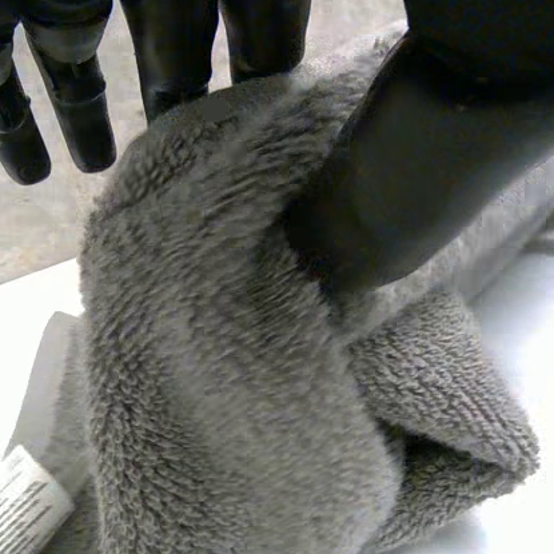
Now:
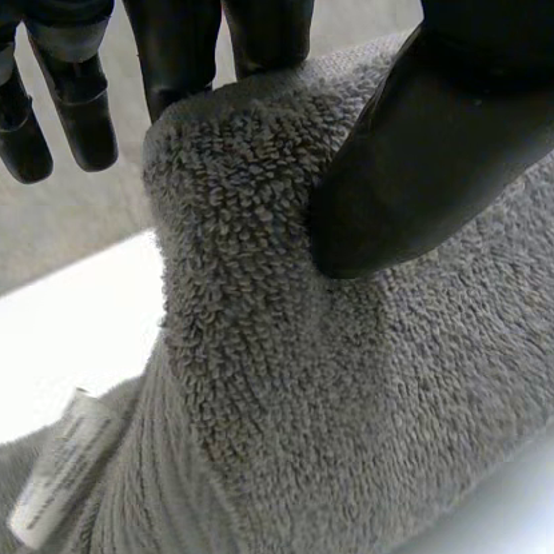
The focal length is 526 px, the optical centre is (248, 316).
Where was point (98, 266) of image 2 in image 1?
[47, 281]
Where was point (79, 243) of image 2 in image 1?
[32, 255]
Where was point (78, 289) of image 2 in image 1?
[18, 306]
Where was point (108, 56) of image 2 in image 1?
hidden
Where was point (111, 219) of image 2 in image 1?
[70, 231]
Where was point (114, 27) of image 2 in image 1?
hidden
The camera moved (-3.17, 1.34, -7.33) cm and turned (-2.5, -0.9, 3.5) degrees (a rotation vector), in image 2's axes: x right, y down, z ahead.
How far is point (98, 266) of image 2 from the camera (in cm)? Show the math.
Same point in image 1: (47, 281)
Lens distortion: small
Corrected for the turn = (47, 281) rotated by (2.5, 0.9, -3.5) degrees = (53, 270)
Shift in x = 53 - 98 = -45 px
Pixels from centre = 53 - 248 = -195 px
Depth = (focal length * move right - pixels from centre * move ahead) / shift = (526 * (-3.17) - (-195) * (-7.33)) / (-45) = (-1667.42 - 1429.35) / (-45) = -3096.77 / (-45) = 68.8 cm
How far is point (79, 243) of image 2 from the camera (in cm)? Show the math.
Same point in image 1: (32, 255)
Lens distortion: small
Corrected for the turn = (32, 255) rotated by (2.5, 0.9, -3.5) degrees = (36, 245)
Shift in x = 36 - 79 = -43 px
Pixels from centre = 36 - 248 = -212 px
Depth = (focal length * move right - pixels from centre * move ahead) / shift = (526 * (-3.17) - (-212) * (-7.33)) / (-43) = (-1667.42 - 1553.96) / (-43) = -3221.38 / (-43) = 74.9 cm
